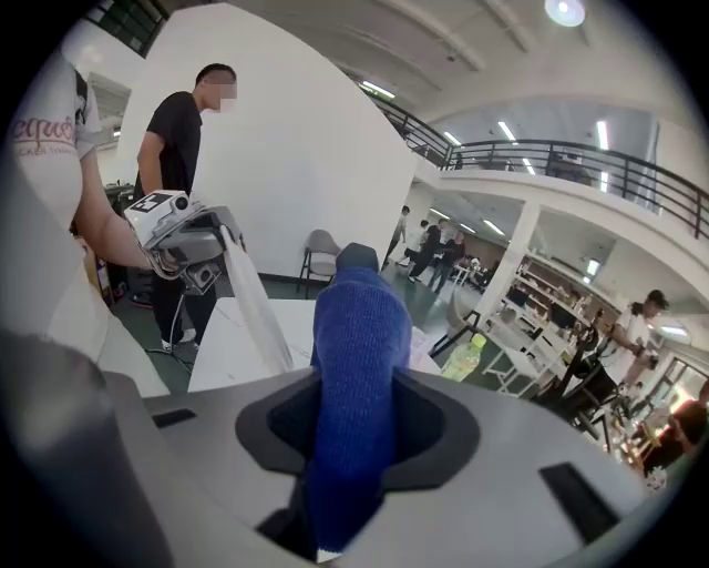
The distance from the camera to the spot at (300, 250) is 198 centimetres.
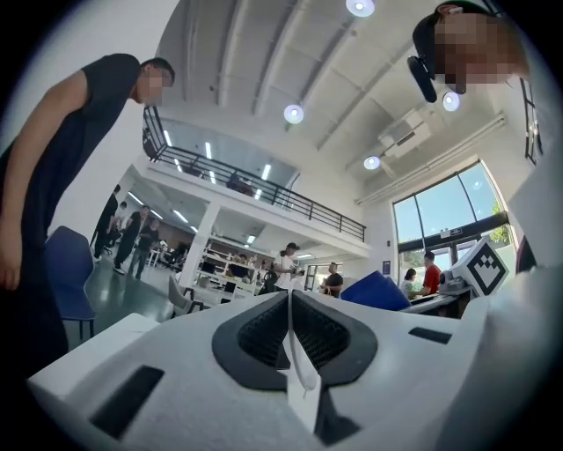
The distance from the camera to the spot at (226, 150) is 527 centimetres.
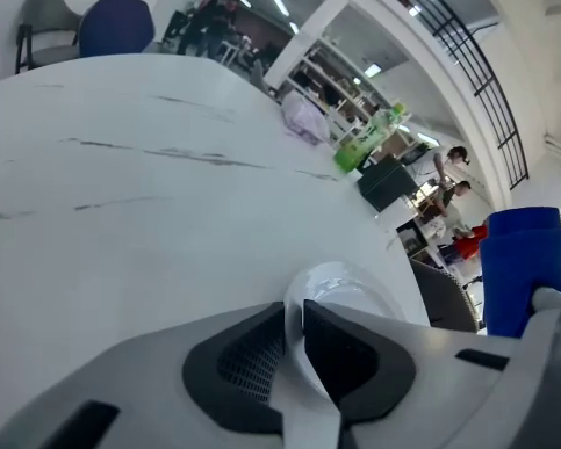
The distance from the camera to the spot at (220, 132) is 19 centimetres.
